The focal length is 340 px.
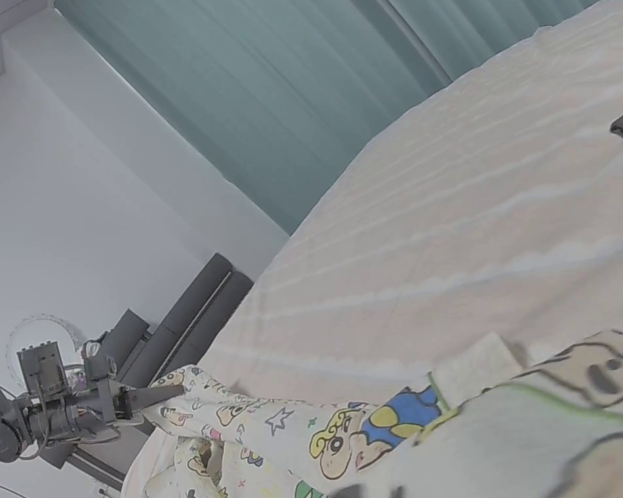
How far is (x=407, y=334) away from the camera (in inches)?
8.79

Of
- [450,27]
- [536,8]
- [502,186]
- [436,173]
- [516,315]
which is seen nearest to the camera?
[516,315]

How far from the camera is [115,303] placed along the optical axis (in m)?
2.11

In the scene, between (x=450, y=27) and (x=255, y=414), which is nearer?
(x=255, y=414)

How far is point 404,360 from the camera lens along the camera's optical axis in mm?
205

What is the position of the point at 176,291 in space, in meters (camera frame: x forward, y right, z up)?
(2.271, -0.905, -0.261)

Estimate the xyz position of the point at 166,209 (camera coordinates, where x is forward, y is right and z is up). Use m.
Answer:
(2.310, -0.977, 0.278)

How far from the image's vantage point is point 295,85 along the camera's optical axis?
1.72 m

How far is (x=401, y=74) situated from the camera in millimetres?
1360

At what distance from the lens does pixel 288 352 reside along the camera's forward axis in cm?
38.1

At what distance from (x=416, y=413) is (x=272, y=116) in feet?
6.60

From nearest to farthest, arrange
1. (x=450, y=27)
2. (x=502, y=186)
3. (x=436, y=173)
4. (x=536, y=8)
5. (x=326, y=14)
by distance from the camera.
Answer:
(x=502, y=186) < (x=436, y=173) < (x=536, y=8) < (x=450, y=27) < (x=326, y=14)

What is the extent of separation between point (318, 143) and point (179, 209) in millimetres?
1057

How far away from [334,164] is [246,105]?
618mm

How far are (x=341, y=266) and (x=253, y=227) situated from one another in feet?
7.01

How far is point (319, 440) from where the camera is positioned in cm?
17.2

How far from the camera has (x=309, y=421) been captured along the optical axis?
192 millimetres

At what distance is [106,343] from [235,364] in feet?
5.80

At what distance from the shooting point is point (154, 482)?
14.90 inches

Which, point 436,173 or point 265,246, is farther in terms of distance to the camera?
point 265,246

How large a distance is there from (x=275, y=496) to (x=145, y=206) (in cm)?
236.4

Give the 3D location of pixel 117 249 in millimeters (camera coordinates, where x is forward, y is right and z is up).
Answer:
(2180, -1273, 32)

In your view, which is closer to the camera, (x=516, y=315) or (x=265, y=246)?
(x=516, y=315)
